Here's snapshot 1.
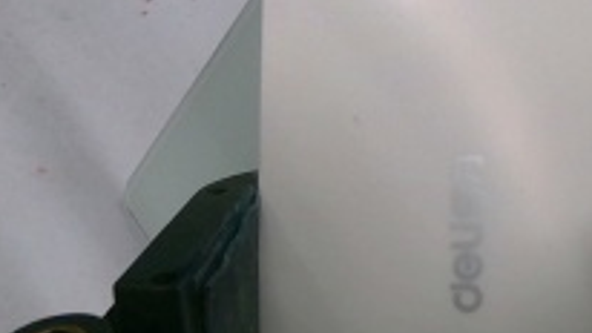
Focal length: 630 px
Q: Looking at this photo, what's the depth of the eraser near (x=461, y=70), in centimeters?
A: 9.0 cm.
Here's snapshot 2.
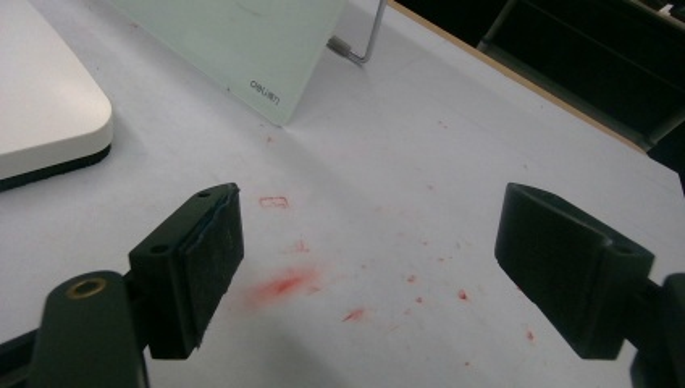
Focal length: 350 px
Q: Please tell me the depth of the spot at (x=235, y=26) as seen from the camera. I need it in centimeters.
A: 20.4 cm.
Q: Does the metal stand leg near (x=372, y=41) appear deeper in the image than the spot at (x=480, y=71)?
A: No.
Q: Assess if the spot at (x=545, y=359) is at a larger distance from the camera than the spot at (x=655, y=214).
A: No.
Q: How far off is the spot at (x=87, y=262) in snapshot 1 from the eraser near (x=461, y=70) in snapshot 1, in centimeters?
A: 16.4 cm.
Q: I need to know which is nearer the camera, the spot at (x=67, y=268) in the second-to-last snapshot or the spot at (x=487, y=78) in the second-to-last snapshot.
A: The spot at (x=487, y=78) in the second-to-last snapshot.
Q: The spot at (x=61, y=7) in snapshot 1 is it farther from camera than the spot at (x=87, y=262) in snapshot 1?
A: Yes.
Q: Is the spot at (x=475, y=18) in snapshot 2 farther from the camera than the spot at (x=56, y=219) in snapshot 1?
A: Yes.
